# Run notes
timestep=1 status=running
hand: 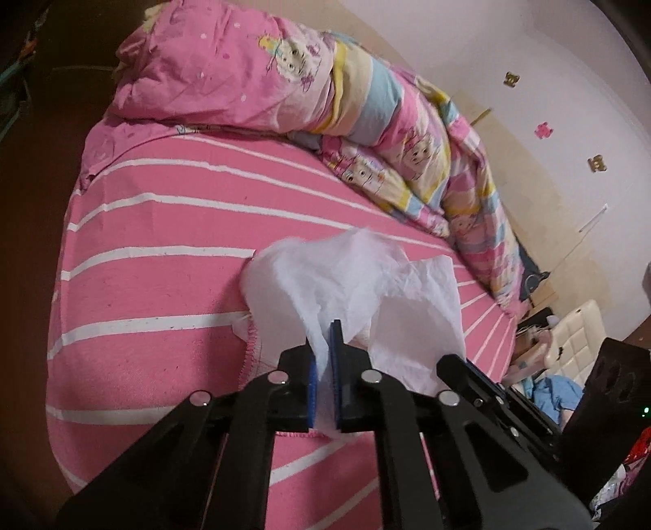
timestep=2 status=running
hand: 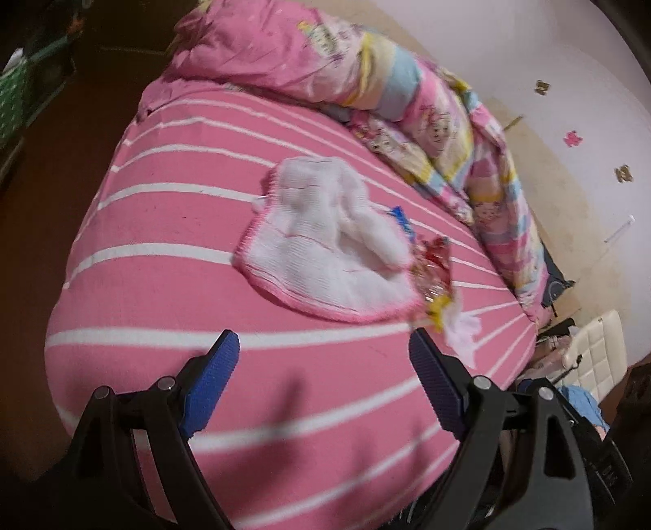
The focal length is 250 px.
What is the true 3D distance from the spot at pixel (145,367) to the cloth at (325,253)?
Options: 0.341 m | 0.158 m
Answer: 0.158 m
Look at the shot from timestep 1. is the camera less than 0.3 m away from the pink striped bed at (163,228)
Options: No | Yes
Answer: Yes
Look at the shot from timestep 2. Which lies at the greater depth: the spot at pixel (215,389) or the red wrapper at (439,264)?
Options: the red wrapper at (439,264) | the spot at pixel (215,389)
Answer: the red wrapper at (439,264)
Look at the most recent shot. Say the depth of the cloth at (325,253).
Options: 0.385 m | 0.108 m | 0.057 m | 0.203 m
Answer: 0.203 m
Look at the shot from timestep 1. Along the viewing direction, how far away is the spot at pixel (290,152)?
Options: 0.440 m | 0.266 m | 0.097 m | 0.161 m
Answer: 0.440 m
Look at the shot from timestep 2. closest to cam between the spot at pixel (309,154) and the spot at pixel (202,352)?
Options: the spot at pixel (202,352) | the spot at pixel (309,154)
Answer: the spot at pixel (202,352)
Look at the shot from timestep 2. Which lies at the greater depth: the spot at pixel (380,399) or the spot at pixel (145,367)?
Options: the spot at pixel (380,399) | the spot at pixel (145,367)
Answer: the spot at pixel (380,399)
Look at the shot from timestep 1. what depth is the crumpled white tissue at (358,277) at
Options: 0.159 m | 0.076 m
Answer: 0.159 m
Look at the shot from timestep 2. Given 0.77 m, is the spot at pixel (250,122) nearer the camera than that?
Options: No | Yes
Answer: Yes
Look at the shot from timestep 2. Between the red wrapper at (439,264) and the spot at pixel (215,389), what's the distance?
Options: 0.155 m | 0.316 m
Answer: 0.316 m
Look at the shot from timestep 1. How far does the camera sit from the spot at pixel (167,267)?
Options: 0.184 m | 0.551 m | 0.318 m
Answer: 0.184 m
